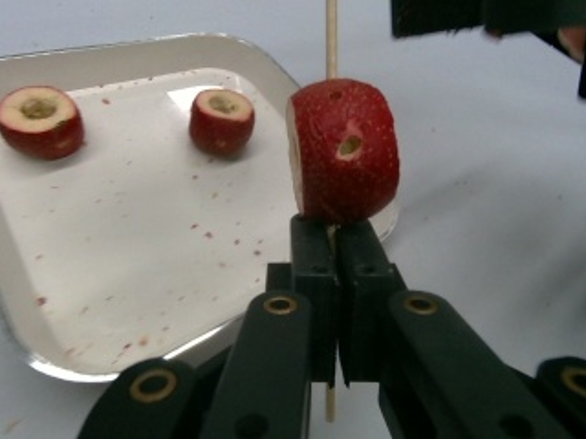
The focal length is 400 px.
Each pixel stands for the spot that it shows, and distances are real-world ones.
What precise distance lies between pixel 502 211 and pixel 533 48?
0.25 m

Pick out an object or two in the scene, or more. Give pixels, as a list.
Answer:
- wooden skewer [332, 42]

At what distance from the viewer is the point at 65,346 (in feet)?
0.40

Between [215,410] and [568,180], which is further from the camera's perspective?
[568,180]

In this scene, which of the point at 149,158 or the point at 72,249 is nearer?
the point at 72,249

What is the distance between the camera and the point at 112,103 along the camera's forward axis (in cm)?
18.8

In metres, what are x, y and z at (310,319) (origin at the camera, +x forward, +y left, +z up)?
(0.067, -0.003, -0.017)

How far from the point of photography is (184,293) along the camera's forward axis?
0.461 ft

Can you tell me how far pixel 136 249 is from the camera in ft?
0.48

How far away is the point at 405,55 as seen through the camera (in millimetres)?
303

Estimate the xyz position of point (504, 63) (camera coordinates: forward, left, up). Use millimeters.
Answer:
(340, -180, 133)

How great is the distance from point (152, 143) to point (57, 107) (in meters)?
0.04

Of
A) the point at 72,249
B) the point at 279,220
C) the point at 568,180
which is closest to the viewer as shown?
the point at 72,249

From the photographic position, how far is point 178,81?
0.690 ft

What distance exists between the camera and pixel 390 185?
8.3 cm

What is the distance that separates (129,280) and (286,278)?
7.9 centimetres

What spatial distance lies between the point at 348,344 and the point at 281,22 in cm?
26.7

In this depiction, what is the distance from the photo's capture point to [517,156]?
25.5cm
